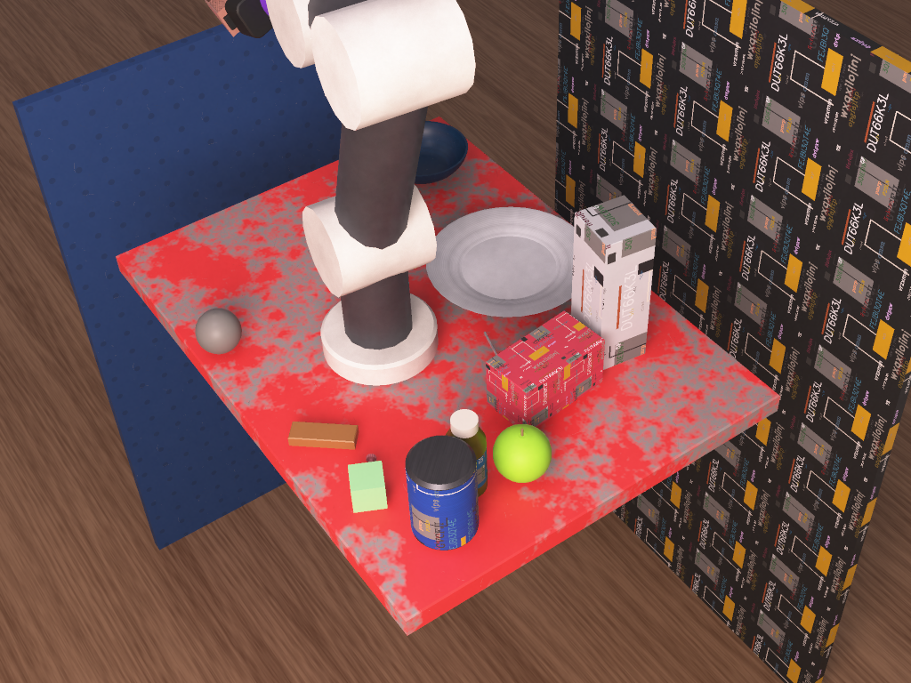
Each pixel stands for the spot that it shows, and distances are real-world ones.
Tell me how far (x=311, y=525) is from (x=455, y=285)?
3.465 feet

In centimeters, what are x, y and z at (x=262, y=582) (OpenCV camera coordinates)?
(-36.8, 45.9, 252.8)

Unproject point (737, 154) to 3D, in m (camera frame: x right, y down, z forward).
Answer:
(0.385, -0.256, 1.810)

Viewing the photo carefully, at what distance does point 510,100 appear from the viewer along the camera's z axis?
363.4 centimetres

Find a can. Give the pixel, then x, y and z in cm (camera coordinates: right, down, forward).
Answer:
[442,492], at (-1.3, 15.3, 134.4)

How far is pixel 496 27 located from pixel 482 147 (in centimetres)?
59.0

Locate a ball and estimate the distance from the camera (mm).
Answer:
(218, 331), 1602 mm

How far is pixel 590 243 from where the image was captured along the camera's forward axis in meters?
1.491

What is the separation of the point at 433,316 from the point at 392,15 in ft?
1.671

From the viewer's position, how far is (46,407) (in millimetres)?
2873

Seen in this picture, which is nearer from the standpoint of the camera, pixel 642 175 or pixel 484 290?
pixel 484 290

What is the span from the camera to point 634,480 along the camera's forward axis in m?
1.476

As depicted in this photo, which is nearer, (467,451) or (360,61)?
(360,61)

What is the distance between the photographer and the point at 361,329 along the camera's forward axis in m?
1.569

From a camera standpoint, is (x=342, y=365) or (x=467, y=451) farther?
(x=342, y=365)

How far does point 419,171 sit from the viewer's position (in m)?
1.885

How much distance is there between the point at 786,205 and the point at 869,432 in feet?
1.112

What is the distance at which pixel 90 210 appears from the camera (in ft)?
6.671

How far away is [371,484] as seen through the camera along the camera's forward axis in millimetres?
1438
